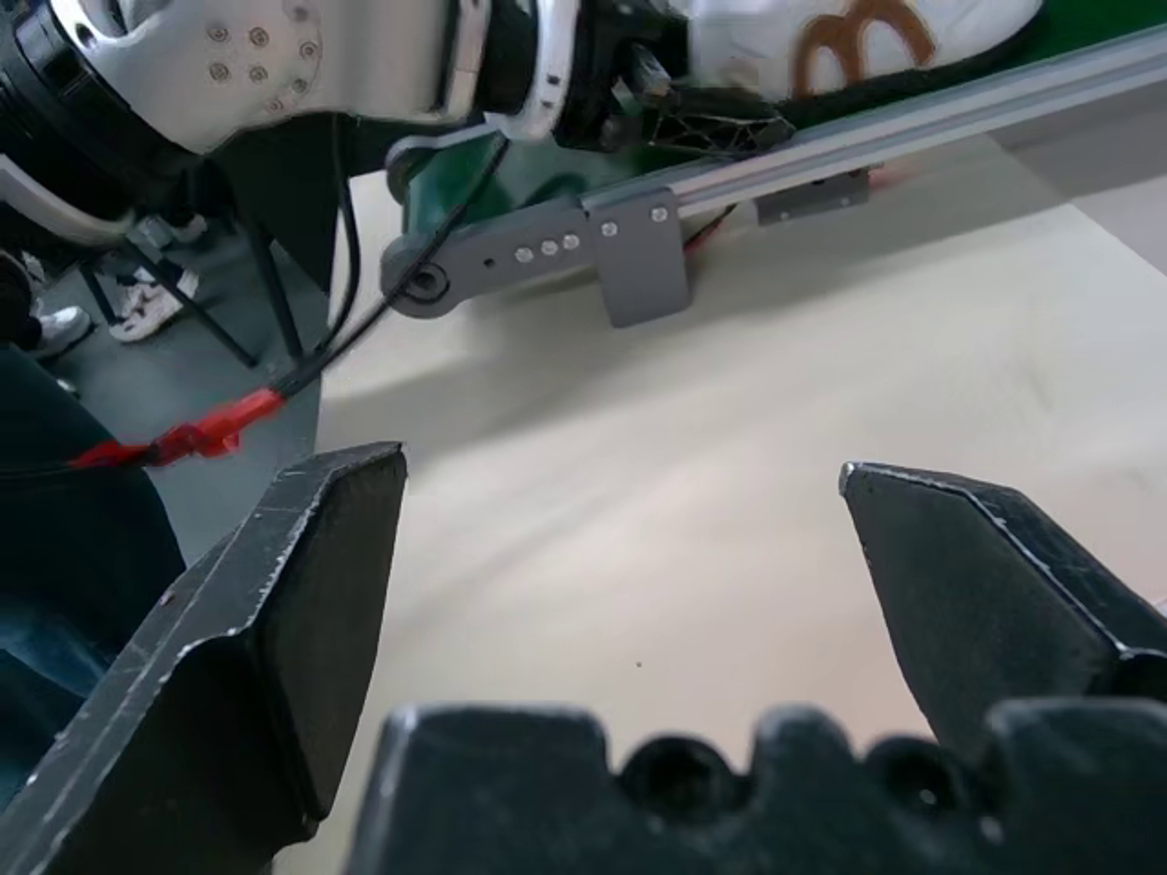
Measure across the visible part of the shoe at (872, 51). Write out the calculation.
True size ~ 13.6 cm
Opposite edges: (691, 51), (992, 51)
Size in pixels = 992 - 691 = 301 px
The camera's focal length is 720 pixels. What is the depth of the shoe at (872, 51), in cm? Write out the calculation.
Distance = focal length * true size / size in pixels = 720 * 13.6 / 301 = 32.5 cm
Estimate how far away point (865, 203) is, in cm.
37.8
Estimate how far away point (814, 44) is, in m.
0.308
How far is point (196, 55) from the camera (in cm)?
21.9
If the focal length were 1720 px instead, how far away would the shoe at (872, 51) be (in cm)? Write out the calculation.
Distance = focal length * true size / size in pixels = 1720 * 13.6 / 301 = 77.7 cm
